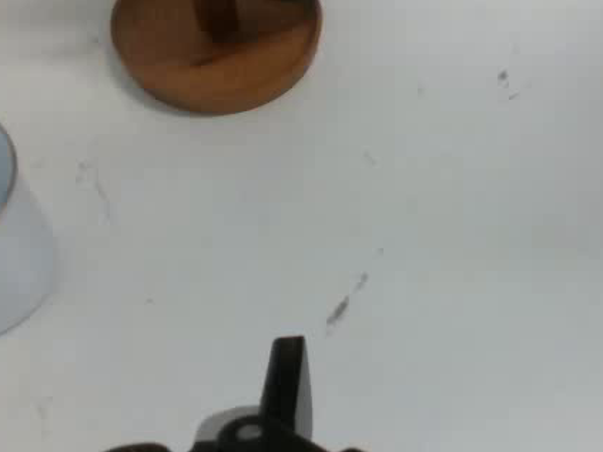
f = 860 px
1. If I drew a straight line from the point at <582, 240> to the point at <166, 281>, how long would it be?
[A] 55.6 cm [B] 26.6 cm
[B]
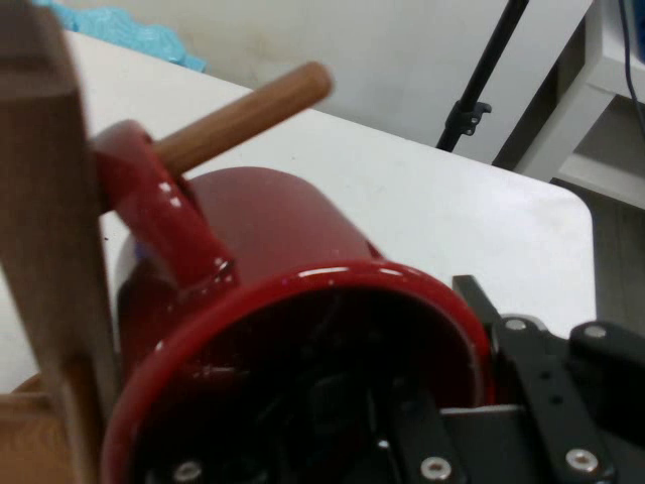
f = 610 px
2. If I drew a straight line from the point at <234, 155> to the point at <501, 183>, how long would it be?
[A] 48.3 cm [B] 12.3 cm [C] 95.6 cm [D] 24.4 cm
[D]
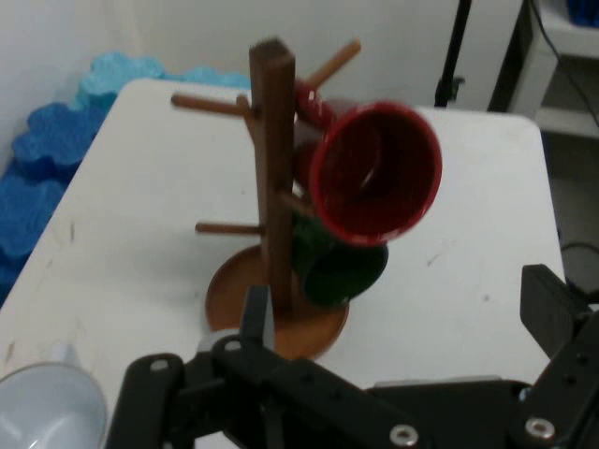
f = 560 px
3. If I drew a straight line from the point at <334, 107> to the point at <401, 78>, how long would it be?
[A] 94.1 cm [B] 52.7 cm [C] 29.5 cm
[A]
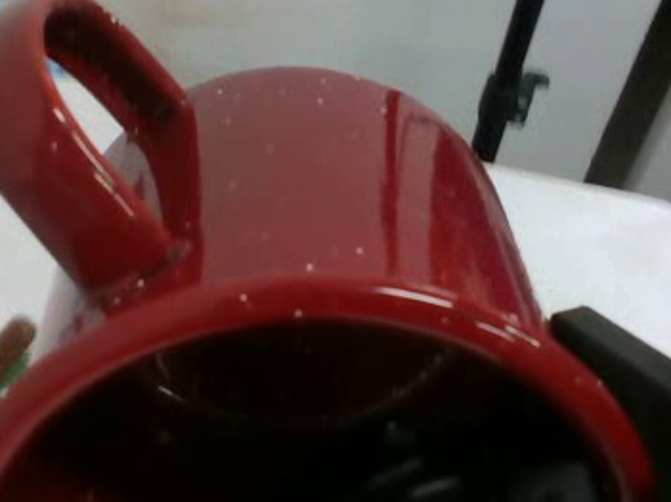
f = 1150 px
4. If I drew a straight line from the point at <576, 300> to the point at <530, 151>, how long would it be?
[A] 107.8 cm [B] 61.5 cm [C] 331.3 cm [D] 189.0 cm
[B]
